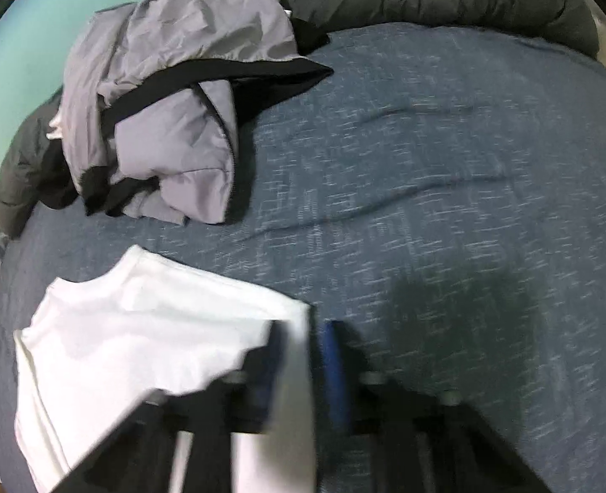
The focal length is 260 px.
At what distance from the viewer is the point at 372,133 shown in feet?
0.569

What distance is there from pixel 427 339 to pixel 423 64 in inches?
11.04

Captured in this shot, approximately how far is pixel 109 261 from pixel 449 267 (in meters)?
0.272

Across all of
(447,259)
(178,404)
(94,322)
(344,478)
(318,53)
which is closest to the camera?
(178,404)

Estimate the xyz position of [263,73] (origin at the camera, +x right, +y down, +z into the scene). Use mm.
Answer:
(-39, -172, 213)

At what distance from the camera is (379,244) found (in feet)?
0.434

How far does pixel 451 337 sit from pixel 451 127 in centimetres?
15.2

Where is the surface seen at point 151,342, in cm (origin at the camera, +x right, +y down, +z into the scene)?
(-9.5, 5.9, 13.4)

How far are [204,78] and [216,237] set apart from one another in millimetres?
154

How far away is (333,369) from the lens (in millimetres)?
84

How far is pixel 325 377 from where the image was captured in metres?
0.108

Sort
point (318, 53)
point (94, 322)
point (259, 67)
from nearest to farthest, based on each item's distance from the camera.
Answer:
point (94, 322)
point (259, 67)
point (318, 53)

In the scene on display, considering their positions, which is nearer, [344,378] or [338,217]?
[344,378]

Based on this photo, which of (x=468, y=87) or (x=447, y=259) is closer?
(x=447, y=259)

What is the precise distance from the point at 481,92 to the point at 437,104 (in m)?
0.065

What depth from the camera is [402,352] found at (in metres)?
0.104

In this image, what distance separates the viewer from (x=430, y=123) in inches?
6.49

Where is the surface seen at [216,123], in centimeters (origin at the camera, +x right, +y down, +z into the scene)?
(-6.8, -9.7, 17.9)

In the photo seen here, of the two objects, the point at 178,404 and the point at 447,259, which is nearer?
the point at 178,404

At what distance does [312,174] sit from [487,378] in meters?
0.158

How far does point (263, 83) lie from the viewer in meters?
0.220

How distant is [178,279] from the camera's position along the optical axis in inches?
5.82

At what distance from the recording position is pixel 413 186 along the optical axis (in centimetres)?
14.3
